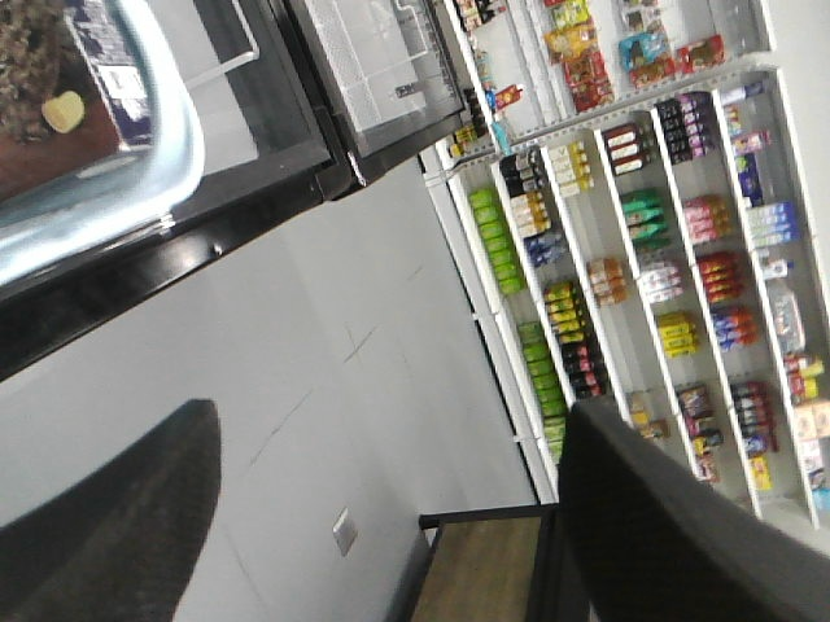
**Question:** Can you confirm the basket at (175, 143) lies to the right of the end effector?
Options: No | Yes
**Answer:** No

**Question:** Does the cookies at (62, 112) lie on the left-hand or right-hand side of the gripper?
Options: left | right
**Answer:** left

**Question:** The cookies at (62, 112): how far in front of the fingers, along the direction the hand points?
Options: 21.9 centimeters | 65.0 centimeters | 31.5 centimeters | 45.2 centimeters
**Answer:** 21.9 centimeters

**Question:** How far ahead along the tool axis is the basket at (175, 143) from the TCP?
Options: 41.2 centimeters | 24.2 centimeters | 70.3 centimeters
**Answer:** 24.2 centimeters

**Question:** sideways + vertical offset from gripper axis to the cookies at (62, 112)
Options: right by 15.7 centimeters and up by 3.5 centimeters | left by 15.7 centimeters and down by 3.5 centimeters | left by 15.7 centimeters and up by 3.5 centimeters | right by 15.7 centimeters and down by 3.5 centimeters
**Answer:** left by 15.7 centimeters and up by 3.5 centimeters

